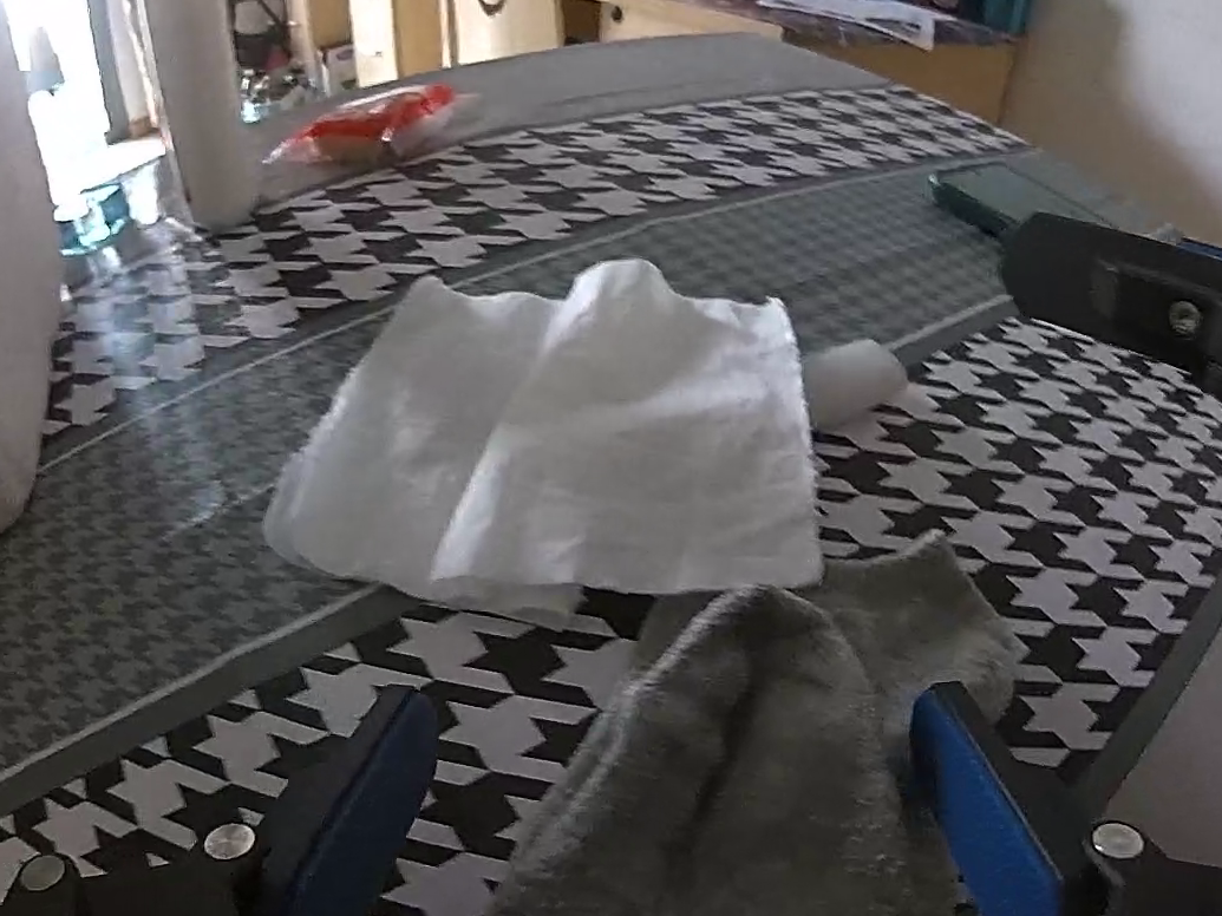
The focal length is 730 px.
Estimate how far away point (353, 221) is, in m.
0.265
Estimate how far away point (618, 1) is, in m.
0.767
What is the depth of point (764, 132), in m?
0.357
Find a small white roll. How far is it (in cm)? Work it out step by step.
Position in the image: (854, 379)
Edges: (848, 344), (862, 415)
Size in the image = √((862 - 848)² + (415 - 344)²) = 72 px
Actual size ≈ 2.1 cm
Distance = focal length · actual size / size in the image = 730 · 2.1 / 72 = 21.3 cm
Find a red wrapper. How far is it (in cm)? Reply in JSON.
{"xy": [365, 129], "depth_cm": 29.4}
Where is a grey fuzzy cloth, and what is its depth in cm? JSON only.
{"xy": [762, 807], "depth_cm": 10.7}
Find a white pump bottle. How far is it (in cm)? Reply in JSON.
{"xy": [193, 40], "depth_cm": 20.0}
